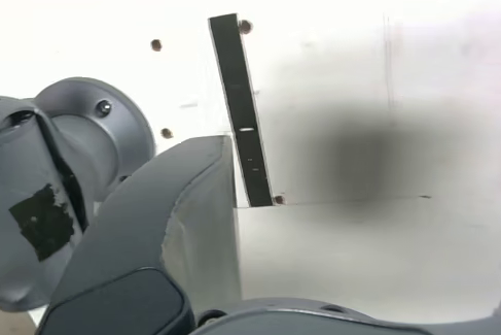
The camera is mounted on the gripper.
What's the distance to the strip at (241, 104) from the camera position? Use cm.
The depth is 29.2 centimeters.
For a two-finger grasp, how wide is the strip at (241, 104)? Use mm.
20 millimeters or so.
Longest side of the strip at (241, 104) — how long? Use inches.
About 5.9 inches, I think.
